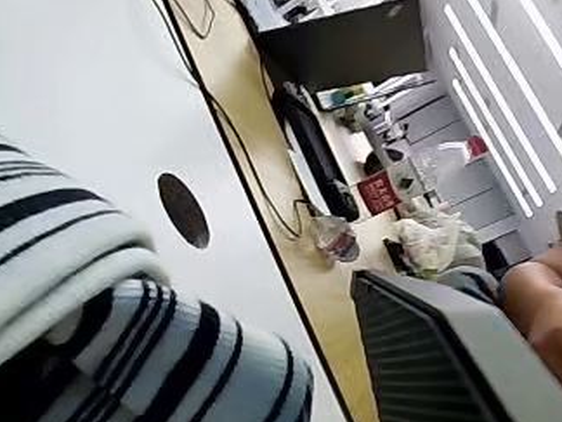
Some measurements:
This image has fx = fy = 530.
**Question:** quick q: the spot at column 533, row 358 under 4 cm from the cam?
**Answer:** no

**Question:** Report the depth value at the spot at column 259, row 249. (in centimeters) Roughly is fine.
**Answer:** It's 39 cm away.

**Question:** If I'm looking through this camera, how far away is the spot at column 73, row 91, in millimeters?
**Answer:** Somewhere near 261 mm.

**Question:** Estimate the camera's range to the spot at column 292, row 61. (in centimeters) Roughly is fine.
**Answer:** 92 cm.

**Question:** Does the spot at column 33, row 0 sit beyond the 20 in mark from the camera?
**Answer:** no

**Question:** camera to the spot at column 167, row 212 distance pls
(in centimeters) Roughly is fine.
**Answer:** Estimated at 29 cm.

